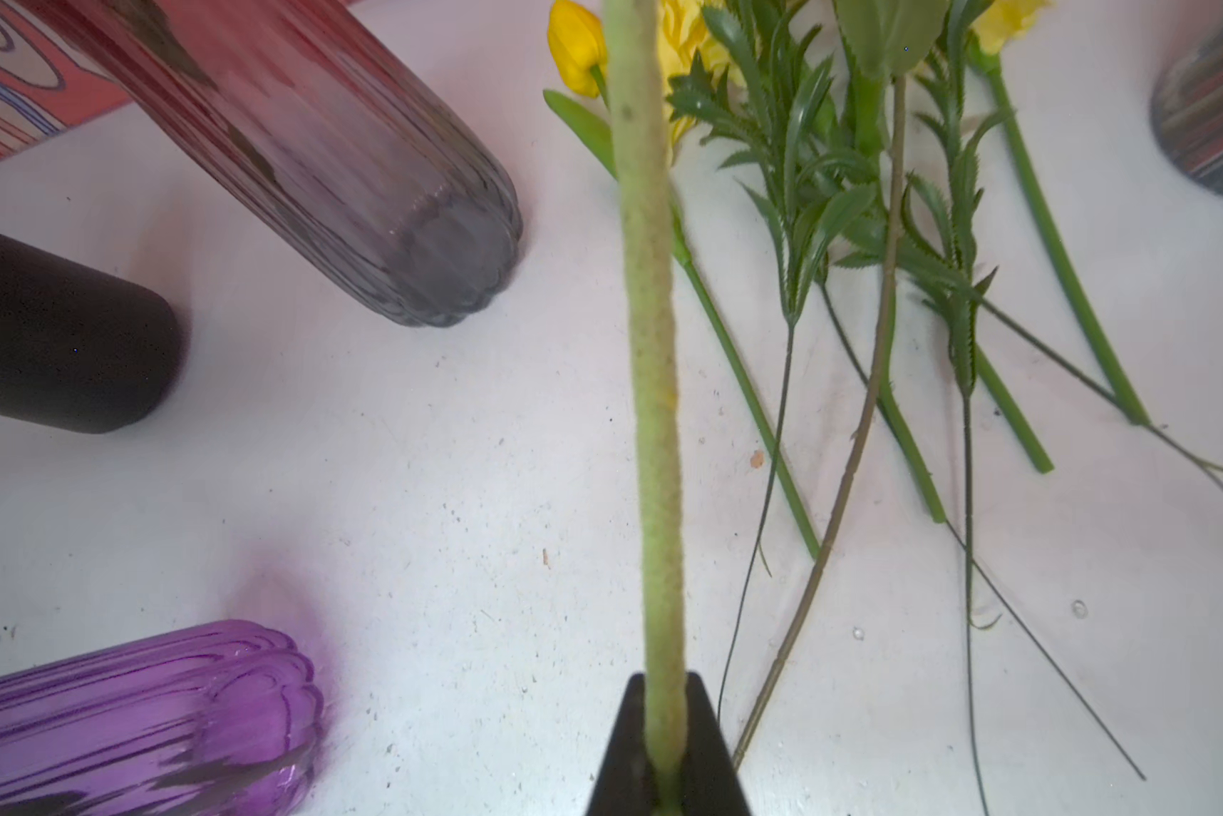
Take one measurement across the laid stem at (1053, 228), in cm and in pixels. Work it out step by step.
Real size ~ 16.6 cm
Endpoints: (983, 62), (1135, 423)
Size in pixels = sqrt((1135 - 983)**2 + (423 - 62)**2) = 392 px
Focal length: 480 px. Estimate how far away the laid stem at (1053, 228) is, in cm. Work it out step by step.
Distance = focal length * real size / size in pixels = 480 * 16.6 / 392 = 20.3 cm
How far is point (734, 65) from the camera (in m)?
0.225
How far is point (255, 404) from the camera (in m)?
0.307
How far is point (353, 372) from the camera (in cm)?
29.3
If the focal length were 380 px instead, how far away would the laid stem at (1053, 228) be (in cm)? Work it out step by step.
Distance = focal length * real size / size in pixels = 380 * 16.6 / 392 = 16.1 cm
